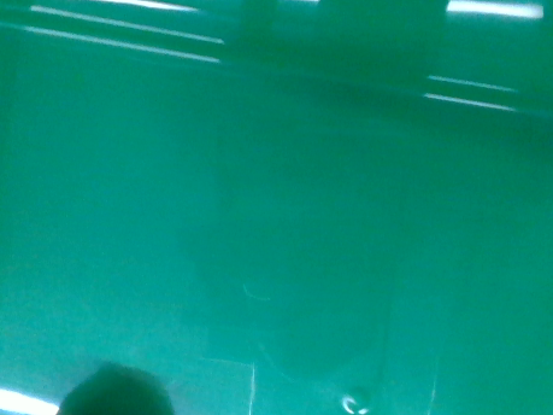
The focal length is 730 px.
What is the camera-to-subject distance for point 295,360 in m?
0.28

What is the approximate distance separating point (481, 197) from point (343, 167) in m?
0.05

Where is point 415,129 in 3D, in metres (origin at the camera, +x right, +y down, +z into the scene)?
(0.050, -0.028, 0.268)

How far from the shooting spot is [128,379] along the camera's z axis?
0.28 meters

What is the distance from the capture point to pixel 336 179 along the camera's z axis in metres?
0.27

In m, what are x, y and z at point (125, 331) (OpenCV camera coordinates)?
(-0.058, 0.047, 0.278)

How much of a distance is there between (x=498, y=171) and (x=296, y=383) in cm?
10.7

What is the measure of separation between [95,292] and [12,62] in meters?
0.09

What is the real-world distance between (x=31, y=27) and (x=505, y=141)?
17.5 cm

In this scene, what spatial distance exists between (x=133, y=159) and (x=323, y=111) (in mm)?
72

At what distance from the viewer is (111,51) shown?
0.27 metres

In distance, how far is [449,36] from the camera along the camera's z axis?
25.8 cm

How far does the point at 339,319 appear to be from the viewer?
27.5 centimetres

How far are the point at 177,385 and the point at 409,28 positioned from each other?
0.16m

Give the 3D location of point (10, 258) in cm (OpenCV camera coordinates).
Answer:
(-10.1, 1.9, 27.7)

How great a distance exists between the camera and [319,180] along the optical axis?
271mm

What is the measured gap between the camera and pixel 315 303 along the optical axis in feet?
0.90

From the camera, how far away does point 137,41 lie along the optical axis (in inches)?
10.52
